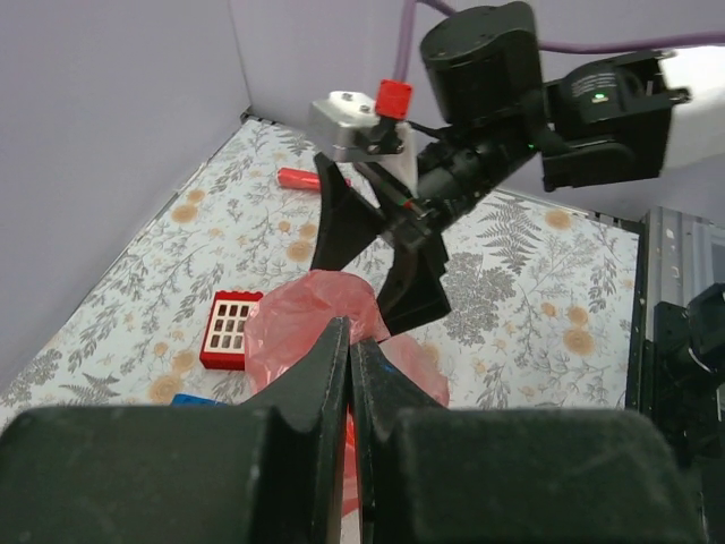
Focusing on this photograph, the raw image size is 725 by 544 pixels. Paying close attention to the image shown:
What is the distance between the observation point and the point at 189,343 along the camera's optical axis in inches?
22.67

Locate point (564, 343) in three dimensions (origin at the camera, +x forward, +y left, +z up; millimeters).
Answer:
(583, -279, -89)

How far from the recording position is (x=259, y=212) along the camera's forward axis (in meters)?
0.708

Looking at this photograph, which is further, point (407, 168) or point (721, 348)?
point (721, 348)

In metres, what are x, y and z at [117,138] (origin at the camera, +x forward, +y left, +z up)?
(0.602, 0.323, 0.188)

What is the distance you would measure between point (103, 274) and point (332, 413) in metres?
0.665

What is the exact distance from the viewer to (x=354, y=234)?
1.234 feet

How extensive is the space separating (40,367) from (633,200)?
90.8 cm

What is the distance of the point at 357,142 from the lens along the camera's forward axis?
24.8cm

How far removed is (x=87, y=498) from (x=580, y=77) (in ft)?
1.177

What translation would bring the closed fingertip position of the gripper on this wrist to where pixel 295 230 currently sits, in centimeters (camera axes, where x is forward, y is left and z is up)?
(53.7, 8.9, 8.8)

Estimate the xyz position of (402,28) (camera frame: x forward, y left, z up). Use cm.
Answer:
(64.3, -7.2, 36.0)

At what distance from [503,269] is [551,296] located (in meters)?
0.075

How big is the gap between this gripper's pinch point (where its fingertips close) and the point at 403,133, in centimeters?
15.2

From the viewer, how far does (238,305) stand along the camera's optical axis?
57.2cm

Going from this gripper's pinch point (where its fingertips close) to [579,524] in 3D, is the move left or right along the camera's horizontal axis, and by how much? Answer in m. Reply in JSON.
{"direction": "right", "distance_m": 0.016}

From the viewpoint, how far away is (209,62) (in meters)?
0.725

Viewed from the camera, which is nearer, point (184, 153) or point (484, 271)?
point (484, 271)

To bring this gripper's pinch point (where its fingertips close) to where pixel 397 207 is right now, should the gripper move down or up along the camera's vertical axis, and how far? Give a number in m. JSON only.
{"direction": "up", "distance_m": 0.062}

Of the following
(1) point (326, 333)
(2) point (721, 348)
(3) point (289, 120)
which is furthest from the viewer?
(3) point (289, 120)

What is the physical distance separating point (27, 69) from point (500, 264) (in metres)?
0.629

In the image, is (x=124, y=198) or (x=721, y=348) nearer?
(x=721, y=348)

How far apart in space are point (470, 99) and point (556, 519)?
0.974 ft

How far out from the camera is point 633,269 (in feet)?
2.150

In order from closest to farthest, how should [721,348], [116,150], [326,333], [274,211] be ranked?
[326,333] → [721,348] → [116,150] → [274,211]

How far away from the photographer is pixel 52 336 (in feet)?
1.902

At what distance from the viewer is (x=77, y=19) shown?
1.648 ft
